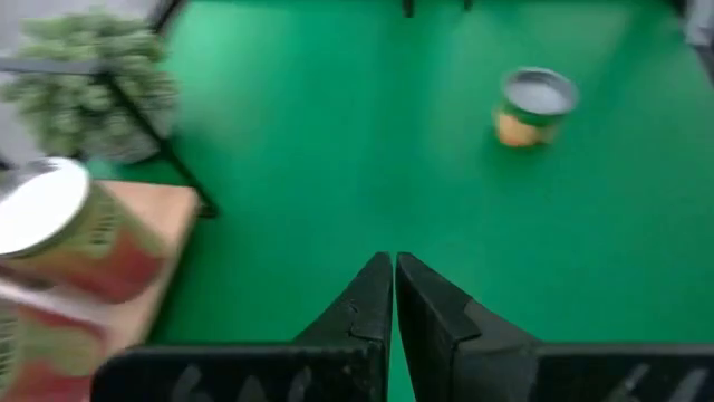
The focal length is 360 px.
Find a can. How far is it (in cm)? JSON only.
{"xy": [75, 240], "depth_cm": 21.5}
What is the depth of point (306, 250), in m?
0.334
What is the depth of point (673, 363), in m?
0.035
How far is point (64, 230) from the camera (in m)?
0.207
